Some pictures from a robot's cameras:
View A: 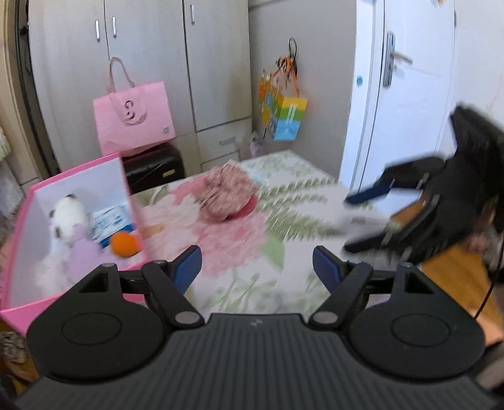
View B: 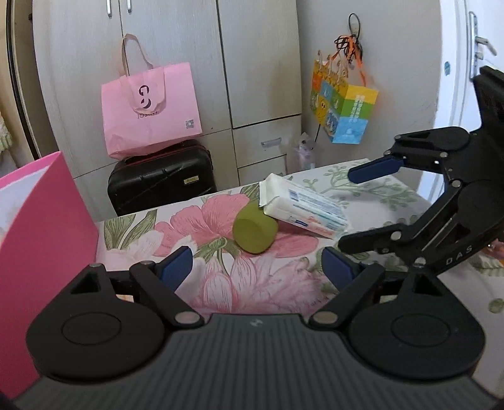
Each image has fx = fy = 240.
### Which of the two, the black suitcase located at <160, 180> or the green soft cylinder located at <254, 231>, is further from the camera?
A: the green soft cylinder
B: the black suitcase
B

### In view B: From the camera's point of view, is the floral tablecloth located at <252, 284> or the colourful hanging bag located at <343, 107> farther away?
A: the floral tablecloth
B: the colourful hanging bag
B

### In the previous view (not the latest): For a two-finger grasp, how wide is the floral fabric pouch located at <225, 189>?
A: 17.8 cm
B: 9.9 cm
B

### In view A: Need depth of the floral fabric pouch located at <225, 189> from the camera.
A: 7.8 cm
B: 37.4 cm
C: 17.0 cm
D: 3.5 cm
B

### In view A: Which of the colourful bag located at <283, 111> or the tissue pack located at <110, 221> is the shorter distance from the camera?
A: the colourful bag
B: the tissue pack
B

